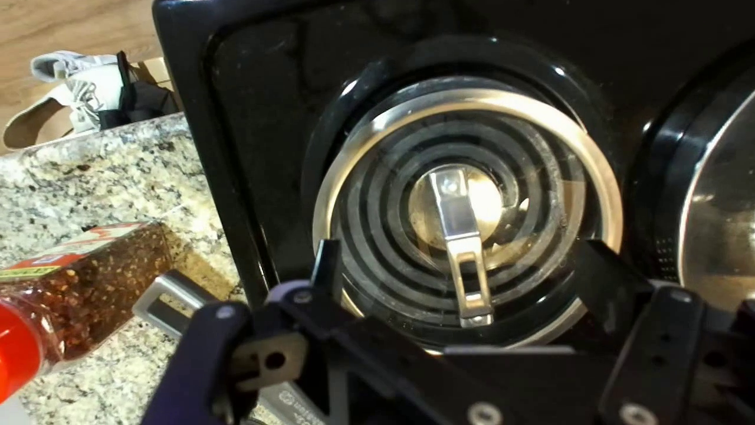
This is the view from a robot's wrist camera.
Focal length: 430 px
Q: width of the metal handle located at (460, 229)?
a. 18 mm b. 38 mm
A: a. 18 mm
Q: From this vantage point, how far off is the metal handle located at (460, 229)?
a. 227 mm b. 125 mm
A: a. 227 mm
